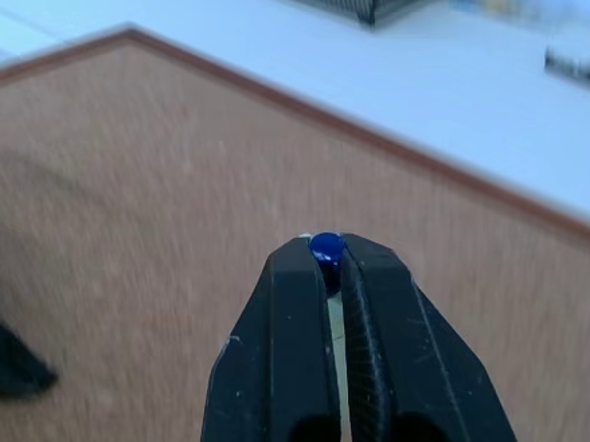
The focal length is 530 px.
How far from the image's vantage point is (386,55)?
416 millimetres

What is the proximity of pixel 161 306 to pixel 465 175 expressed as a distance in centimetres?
17.2

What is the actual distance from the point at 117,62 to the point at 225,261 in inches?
7.91

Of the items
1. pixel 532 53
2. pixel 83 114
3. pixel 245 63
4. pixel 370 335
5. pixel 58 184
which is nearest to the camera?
pixel 370 335

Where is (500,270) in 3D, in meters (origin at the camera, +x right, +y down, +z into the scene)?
(0.087, 0.021, 0.226)

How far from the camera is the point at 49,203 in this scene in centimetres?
22.7

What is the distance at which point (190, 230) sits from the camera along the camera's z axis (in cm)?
22.3

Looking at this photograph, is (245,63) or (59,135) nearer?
(59,135)

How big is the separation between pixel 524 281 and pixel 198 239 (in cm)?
13.8

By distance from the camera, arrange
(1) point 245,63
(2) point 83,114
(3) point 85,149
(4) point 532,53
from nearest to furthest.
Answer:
1. (3) point 85,149
2. (2) point 83,114
3. (1) point 245,63
4. (4) point 532,53

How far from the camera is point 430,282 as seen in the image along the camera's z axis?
21.6cm

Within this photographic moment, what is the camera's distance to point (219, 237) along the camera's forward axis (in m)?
0.22

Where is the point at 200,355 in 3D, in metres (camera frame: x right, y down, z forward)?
(-0.032, 0.045, 0.177)

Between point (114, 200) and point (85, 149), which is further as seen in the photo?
point (85, 149)

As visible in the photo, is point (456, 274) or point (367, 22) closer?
point (456, 274)

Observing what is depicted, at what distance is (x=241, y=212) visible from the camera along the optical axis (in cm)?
23.6

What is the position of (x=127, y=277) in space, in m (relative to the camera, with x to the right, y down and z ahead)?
(-0.065, 0.022, 0.199)

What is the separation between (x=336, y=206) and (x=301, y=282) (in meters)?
0.17

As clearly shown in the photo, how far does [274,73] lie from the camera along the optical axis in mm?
372

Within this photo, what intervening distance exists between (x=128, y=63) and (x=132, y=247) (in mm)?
181

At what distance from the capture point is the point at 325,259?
94mm

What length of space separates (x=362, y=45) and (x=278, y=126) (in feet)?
0.56

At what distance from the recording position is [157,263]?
207mm
